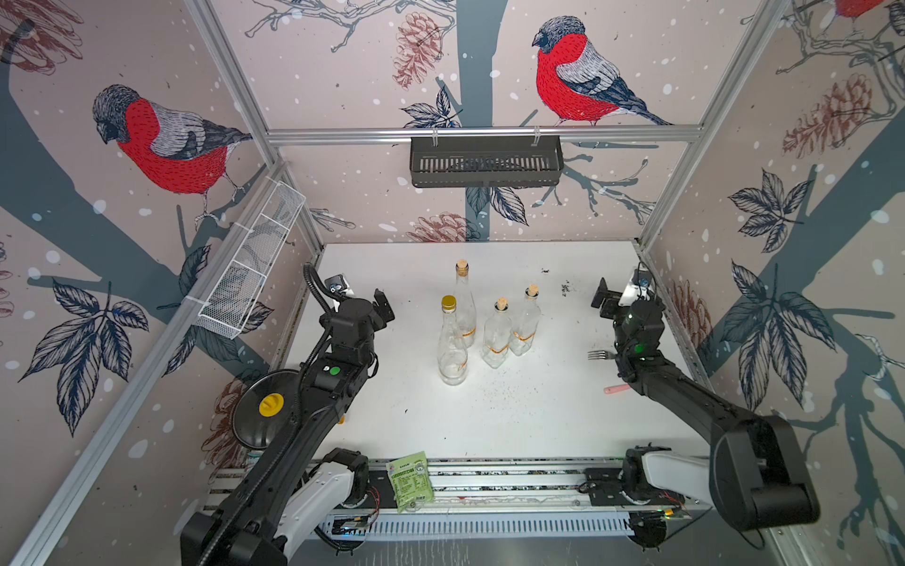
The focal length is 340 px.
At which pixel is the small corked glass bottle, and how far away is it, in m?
(495, 349), 0.850 m
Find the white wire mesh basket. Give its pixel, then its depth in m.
(224, 314), 0.728 m
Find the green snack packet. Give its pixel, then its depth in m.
(410, 479), 0.748 m
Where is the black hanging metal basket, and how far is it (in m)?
(435, 162), 0.952 m
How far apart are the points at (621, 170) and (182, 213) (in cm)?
114.0
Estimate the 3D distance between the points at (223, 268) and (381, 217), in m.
0.560
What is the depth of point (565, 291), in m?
1.100
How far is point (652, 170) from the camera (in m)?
1.053
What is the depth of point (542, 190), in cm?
112.1
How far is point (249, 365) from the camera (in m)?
0.905
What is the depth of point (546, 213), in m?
1.195
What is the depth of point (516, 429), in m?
0.838
